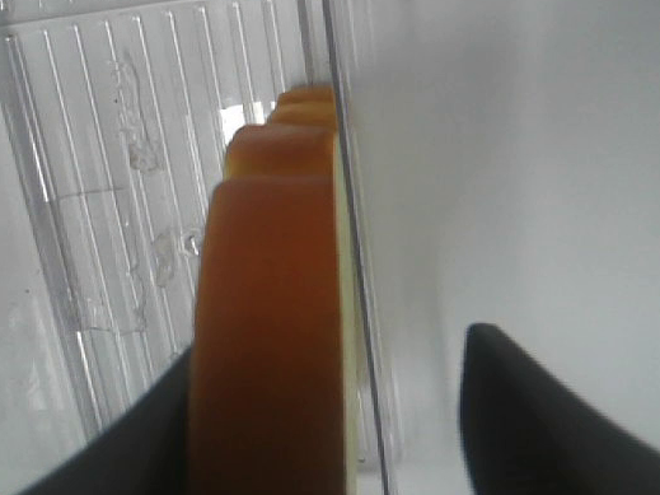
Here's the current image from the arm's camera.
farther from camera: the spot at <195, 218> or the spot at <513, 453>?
The spot at <195, 218>
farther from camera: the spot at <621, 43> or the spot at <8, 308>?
The spot at <8, 308>
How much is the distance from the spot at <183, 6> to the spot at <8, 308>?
13.2 centimeters
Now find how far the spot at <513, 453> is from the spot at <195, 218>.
15.1 centimeters
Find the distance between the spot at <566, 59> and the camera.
18.4 centimeters
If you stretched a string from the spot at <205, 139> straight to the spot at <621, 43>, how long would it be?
13.0 centimeters
